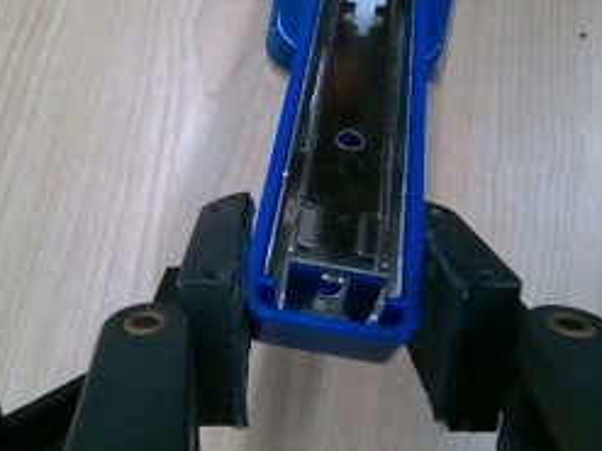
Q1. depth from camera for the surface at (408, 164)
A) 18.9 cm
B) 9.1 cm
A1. B)

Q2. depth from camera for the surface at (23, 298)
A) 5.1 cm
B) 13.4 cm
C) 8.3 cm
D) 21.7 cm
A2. B)

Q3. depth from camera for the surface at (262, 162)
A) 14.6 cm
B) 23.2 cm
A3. A)

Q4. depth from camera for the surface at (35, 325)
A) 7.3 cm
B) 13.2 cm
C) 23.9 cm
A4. B)

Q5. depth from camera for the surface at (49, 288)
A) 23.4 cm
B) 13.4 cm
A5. B)

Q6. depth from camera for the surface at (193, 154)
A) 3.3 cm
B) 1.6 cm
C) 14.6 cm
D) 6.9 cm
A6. C)

